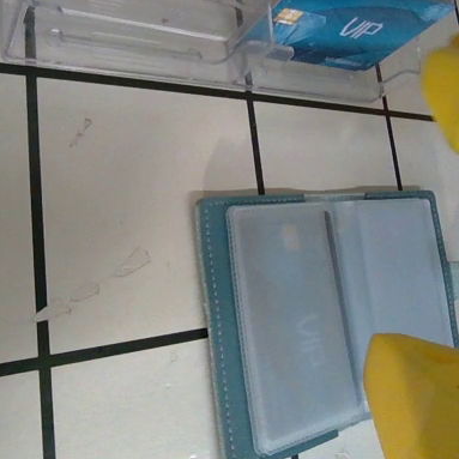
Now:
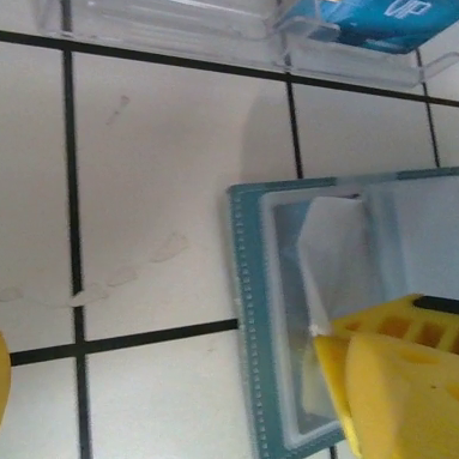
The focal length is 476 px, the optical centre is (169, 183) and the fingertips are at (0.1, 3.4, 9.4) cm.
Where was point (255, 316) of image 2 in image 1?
[222, 321]
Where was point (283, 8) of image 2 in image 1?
[242, 31]
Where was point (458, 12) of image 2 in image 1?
[410, 32]
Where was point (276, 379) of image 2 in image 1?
[246, 383]
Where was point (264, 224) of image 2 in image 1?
[231, 234]
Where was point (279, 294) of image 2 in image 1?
[246, 301]
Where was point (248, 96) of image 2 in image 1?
[210, 115]
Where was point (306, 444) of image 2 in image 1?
[277, 448]
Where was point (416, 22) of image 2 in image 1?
[371, 41]
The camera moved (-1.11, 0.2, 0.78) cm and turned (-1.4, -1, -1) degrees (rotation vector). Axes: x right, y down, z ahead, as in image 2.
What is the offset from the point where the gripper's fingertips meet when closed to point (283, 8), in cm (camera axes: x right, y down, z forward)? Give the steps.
Same point in image 1: (242, 31)
Lens distortion: small
With the camera's turn undone = (242, 31) rotated by (1.4, 1, 1) degrees = (254, 19)
Disparity in x = 254 - 283 = -29 px
Pixels from centre = 254 - 169 = 85 px
Depth = (focal length × move right - pixels from centre × move ahead) / disparity = (476 × (-1.11) - 85 × 0.78) / (-29) = (-528.36 - 66.3) / (-29) = -594.66 / (-29) = 20.5 cm
Right of the camera = (x - centre x) × depth / focal length = (283 - 169) × 20.5 / 476 = 4.9 cm
Down from the camera = (y - centre y) × depth / focal length = (8 - 183) × 20.5 / 476 = -7.5 cm
Offset = (right, down, depth) - fingertips = (4.9, -7.5, 20.5) - (0.1, 3.4, 9.4) = (4.8, -10.9, 11.1) cm
Between the fingers? no
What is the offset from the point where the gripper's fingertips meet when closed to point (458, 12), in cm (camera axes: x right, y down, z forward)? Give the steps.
Same point in image 1: (410, 32)
Lens distortion: small
With the camera's turn undone = (410, 32) rotated by (1.4, 1, 1) degrees = (425, 22)
Disparity in x = 425 - 458 = -33 px
Pixels from centre = 425 - 169 = 256 px
Depth = (focal length × move right - pixels from centre × move ahead) / disparity = (476 × (-1.11) - 256 × 0.78) / (-33) = (-528.36 - 199.68) / (-33) = -728.04 / (-33) = 22.1 cm
Right of the camera ≈ 13.6 cm
Down from the camera ≈ -8.1 cm
Offset = (right, down, depth) - fingertips = (13.6, -8.1, 22.1) - (0.1, 3.4, 9.4) = (13.5, -11.5, 12.7) cm
Between the fingers? no
